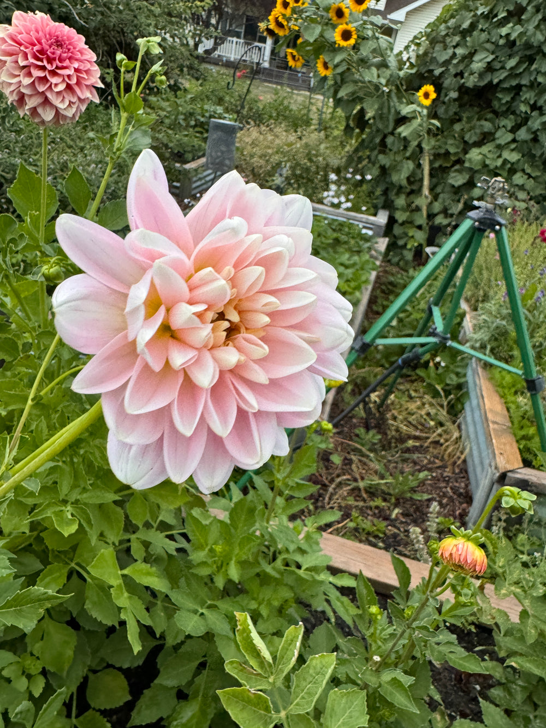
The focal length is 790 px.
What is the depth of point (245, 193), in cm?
46.3
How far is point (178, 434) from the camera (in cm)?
45.3
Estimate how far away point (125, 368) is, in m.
0.439
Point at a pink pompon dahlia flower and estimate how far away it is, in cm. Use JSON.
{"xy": [202, 327], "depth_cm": 43.7}
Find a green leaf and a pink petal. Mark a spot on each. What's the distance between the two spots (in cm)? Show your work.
Green leaf: at (253, 645), depth: about 46.2 cm
Pink petal: at (156, 202), depth: about 44.4 cm
Offset in the image plane: about 26.0 cm
Depth offset = 46.2 - 44.4 = 1.8 cm
Straight-line distance = sqrt(offset in the image plane^2 + depth offset^2) = sqrt(26.0^2 + 1.8^2) = 26.1 cm
